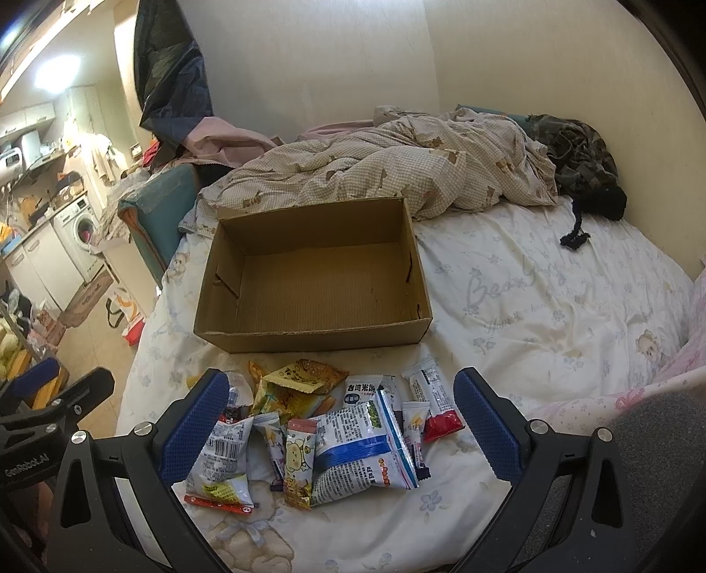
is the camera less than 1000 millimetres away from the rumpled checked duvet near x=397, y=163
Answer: Yep
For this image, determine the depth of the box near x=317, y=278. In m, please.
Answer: Close to 0.427 metres.
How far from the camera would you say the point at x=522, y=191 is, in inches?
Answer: Roughly 21.9 inches.
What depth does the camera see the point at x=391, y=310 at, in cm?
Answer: It's about 38.9 centimetres away.
